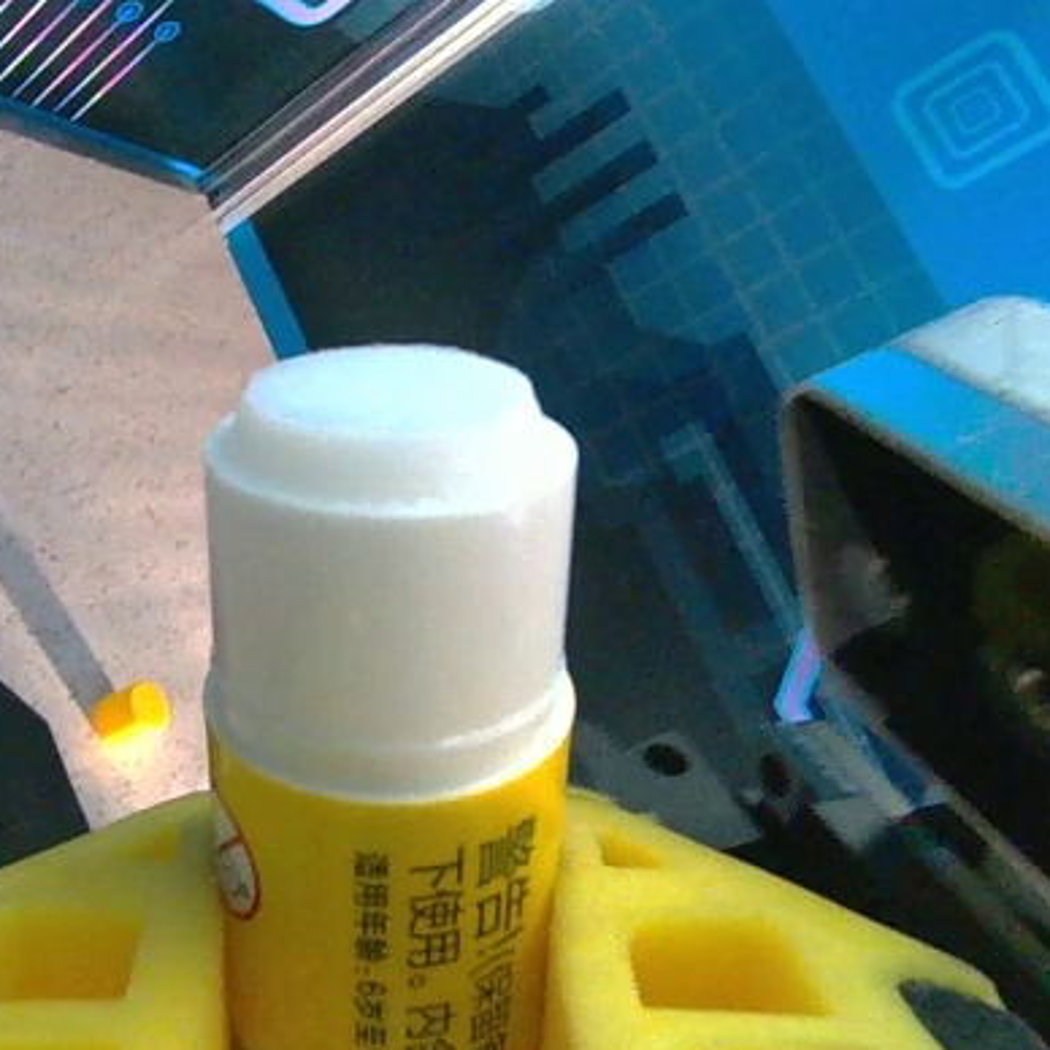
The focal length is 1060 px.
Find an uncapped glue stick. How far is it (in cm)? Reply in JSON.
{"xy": [391, 637], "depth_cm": 5.8}
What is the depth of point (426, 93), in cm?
81.6
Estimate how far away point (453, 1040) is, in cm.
6.7
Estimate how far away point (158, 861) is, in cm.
7.8
